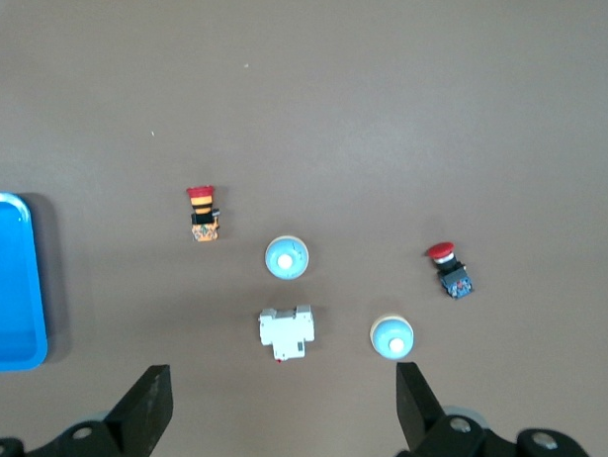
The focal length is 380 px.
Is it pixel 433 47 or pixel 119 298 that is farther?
pixel 119 298

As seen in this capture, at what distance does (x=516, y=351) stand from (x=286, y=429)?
14.97 inches

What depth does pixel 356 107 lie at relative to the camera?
547 mm

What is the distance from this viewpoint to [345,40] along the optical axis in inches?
21.13

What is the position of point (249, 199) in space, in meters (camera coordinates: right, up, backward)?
(-0.080, 0.043, -0.566)

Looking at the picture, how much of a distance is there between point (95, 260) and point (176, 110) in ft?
0.844

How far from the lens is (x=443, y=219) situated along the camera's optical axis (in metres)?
0.562

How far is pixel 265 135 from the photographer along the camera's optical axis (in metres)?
0.554

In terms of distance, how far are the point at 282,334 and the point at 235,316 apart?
0.272 ft

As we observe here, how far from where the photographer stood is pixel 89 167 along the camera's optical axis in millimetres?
565

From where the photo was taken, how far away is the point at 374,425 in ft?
1.968

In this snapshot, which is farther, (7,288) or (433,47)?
(7,288)

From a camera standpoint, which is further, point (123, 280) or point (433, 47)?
point (123, 280)

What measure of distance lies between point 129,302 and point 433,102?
1.775 ft

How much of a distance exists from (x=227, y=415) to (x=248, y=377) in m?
0.074

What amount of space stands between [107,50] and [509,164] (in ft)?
1.974

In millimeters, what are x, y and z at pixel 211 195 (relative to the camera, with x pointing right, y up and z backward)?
(-131, 47, -542)

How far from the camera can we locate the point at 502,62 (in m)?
0.535

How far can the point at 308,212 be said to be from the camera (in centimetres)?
56.7

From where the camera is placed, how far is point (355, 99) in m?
0.546

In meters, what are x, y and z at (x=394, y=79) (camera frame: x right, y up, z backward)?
(0.129, 0.211, -0.541)
